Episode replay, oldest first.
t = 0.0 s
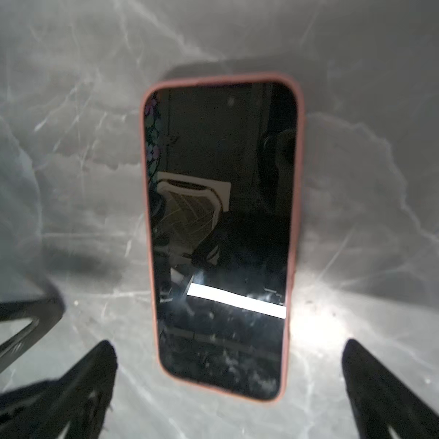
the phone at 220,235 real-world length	155 mm
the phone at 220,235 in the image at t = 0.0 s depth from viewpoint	120 mm
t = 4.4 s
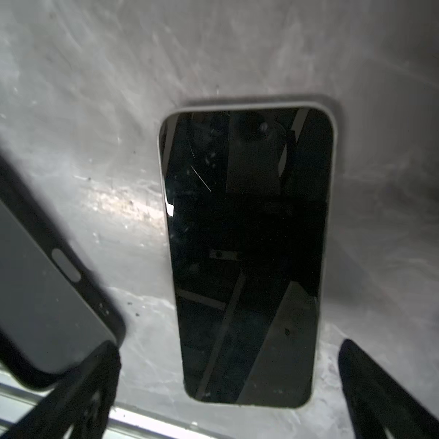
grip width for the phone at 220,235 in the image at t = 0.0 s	77 mm
